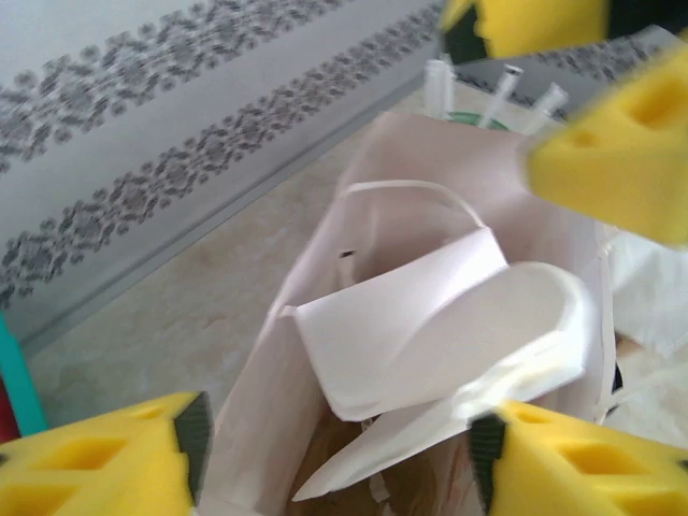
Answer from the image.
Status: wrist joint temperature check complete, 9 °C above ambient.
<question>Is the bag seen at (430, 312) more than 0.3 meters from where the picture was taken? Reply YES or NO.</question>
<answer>NO</answer>
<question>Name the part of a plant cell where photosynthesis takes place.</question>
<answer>The chloroplast</answer>
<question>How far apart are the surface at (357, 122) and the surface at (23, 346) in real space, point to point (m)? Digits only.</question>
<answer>0.563</answer>
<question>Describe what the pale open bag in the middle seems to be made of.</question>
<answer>Paper or thin plastic-like sheet</answer>
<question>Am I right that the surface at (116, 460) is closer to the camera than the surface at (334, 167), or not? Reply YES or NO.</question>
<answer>YES</answer>
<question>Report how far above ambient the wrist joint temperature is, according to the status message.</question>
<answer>The wrist joint is 9 °C above ambient.</answer>
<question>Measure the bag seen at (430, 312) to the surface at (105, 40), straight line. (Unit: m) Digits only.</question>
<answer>0.405</answer>
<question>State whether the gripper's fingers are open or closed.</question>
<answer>The gripper is open.</answer>
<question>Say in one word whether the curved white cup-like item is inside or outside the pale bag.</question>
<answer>Inside</answer>
